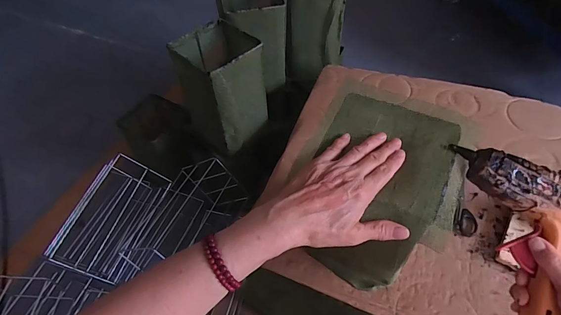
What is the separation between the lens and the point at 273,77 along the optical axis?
3.014 ft

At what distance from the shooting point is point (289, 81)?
39.02 inches

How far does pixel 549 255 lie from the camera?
0.341m

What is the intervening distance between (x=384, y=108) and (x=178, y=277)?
0.303 meters

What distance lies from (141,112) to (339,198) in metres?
0.814

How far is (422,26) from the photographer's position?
6.114 feet

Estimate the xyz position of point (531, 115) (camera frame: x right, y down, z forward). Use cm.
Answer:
(53.6, -8.9, 73.2)

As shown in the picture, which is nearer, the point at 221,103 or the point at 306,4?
the point at 221,103

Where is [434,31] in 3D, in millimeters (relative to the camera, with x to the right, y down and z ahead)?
(812, -668, 1809)

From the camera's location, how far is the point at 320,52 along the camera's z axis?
3.099 ft

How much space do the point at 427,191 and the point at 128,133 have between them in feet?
2.763

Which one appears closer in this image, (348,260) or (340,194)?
(340,194)

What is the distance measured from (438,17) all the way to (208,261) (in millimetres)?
1906

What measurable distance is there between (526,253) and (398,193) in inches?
5.76

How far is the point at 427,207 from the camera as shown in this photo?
1.135 feet

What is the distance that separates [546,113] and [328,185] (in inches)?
26.07

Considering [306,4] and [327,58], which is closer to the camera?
[306,4]

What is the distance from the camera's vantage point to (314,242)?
0.325 metres

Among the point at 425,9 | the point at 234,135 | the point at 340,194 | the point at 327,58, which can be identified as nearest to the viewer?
the point at 340,194

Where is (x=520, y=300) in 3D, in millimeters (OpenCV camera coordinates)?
(249, 149, 355)

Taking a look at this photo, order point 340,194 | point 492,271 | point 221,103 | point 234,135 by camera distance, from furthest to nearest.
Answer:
point 234,135
point 221,103
point 492,271
point 340,194

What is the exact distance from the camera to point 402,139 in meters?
0.403

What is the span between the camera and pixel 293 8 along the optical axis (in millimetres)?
840
